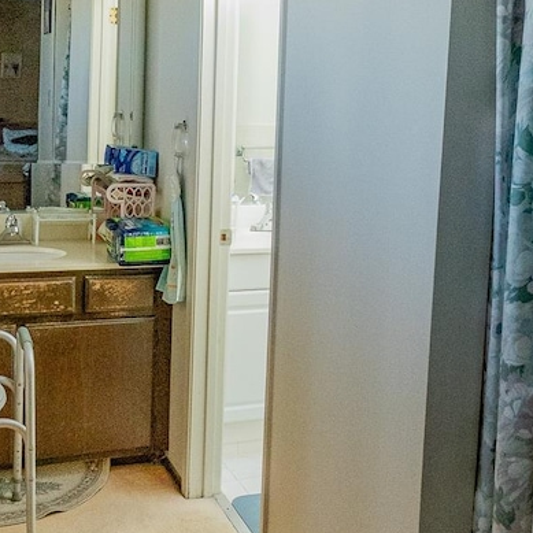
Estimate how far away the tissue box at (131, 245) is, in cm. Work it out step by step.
Edge pixels: (99, 233), (169, 233)
Actual size ≈ 25.6 cm
Apparent size = 169 - 99 = 70 px
Focal length ≈ 910 px
Distance = focal length × actual size / apparent size = 910 × 25.6 / 70 = 332.8 cm
